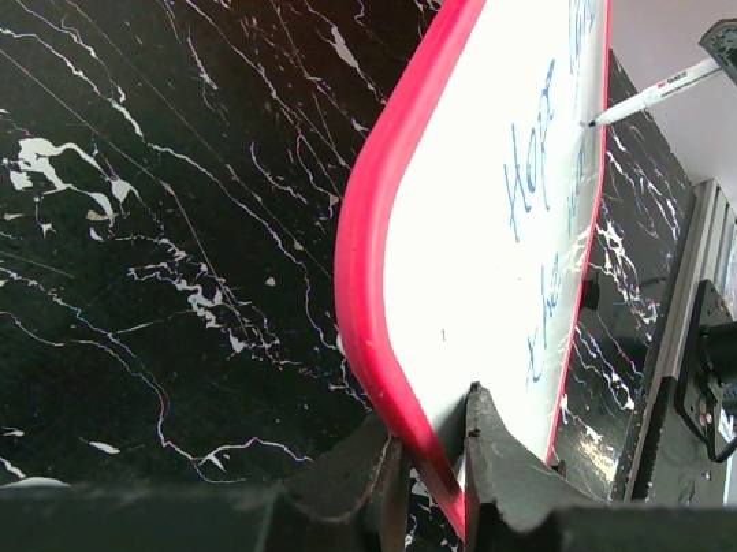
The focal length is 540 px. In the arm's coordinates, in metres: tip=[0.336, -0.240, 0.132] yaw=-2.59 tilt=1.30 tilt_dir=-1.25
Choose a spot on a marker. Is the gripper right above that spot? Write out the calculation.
Marker: pixel (706, 69)
Where the gripper would land: (259, 448)
Gap right in the picture: about 0.144 m
Gap up in the picture: about 0.188 m
Picture right, in the arm's axes = (cos(yaw), sin(yaw)) = (cos(-2.59), sin(-2.59)) = (-0.852, -0.524)
Picture up, in the arm's axes = (-sin(yaw), cos(yaw)) = (0.524, -0.852)
Move = gap right * picture right + gap up * picture up = 0.144 * (-0.852, -0.524) + 0.188 * (0.524, -0.852) = (-0.024, -0.236) m
Goal = tip + move = (0.336, -0.240) + (-0.024, -0.236) = (0.312, -0.476) m
Distance to move = sqrt((-0.024)^2 + (-0.236)^2) = 0.237 m
Lined up (within 0.02 m)? 0.237 >= 0.02, so no
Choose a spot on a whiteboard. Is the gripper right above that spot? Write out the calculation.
Whiteboard: pixel (472, 197)
Where the gripper would land: (259, 448)
Gap right in the picture: about -0.018 m (measured in the arm's xy plane; from this camera angle, the point appears right of the landing spot)
Gap up in the picture: about 0.039 m
Picture right, in the arm's axes = (cos(yaw), sin(yaw)) = (cos(-2.59), sin(-2.59)) = (-0.852, -0.524)
Picture up, in the arm's axes = (-sin(yaw), cos(yaw)) = (0.524, -0.852)
Move = gap right * picture right + gap up * picture up = -0.018 * (-0.852, -0.524) + 0.039 * (0.524, -0.852) = (0.036, -0.024) m
Goal = tip + move = (0.336, -0.240) + (0.036, -0.024) = (0.372, -0.264) m
Distance to move = sqrt(0.036^2 + (-0.024)^2) = 0.043 m
Lined up (within 0.02 m)? 0.043 >= 0.02, so no
